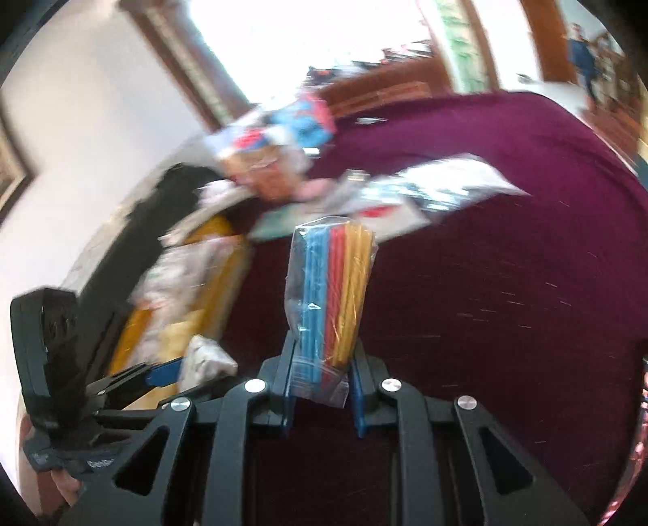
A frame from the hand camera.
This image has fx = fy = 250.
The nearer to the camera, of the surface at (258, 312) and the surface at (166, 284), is the surface at (258, 312).
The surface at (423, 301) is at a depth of 18.9 cm.
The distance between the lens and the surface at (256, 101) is 135.2 cm.
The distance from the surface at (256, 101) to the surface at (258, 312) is 166.0 cm.
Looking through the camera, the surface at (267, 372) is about 8.7 cm away.
